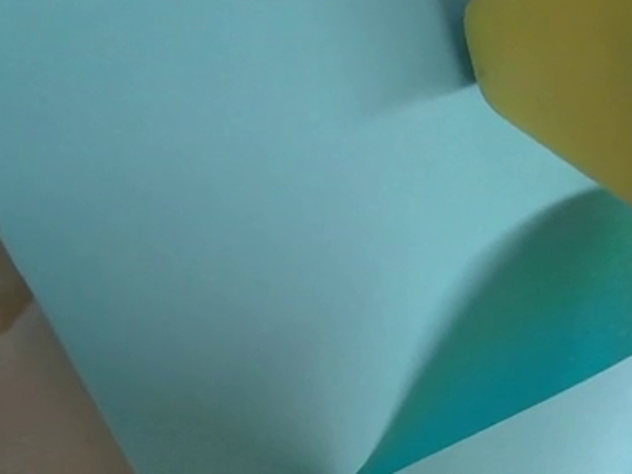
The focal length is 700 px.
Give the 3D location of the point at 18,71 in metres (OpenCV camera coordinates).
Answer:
(-0.031, -0.017, 0.075)

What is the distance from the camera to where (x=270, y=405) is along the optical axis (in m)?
0.09

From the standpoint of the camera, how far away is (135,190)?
0.08m

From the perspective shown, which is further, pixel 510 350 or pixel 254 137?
pixel 510 350

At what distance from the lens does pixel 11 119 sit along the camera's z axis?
76 millimetres

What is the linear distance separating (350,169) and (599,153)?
3.1cm

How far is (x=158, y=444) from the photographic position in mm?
85

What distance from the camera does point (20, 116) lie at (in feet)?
0.25

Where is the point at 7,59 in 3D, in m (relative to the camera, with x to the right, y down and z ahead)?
(-0.032, -0.018, 0.075)

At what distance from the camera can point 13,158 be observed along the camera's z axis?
7.6cm

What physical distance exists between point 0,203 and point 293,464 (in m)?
0.05

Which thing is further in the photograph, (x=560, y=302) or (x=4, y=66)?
(x=560, y=302)

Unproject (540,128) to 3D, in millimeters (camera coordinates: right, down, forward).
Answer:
(28, -13, 88)

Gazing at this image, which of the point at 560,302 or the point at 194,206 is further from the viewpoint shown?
the point at 560,302

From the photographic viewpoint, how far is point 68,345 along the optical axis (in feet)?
0.26

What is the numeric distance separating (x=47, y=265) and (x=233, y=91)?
0.03 meters

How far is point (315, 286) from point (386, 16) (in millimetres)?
37

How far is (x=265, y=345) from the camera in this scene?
0.09 m

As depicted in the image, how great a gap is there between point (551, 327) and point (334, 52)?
5.7 centimetres

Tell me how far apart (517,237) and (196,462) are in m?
0.06

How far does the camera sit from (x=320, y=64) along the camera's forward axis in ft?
0.30
